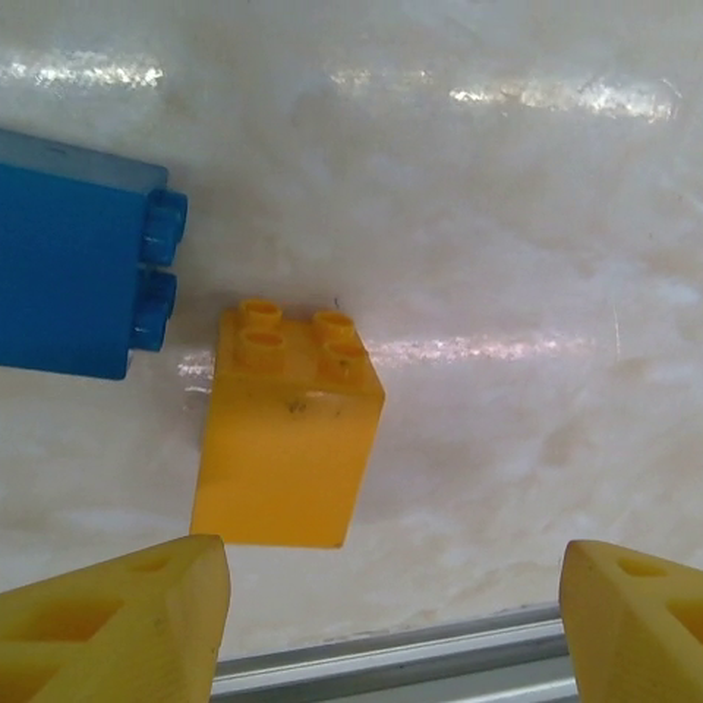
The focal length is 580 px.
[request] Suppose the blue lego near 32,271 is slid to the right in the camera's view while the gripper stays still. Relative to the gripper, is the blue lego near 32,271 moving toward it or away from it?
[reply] toward it
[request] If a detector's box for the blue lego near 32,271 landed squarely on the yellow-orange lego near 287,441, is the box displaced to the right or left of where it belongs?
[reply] right
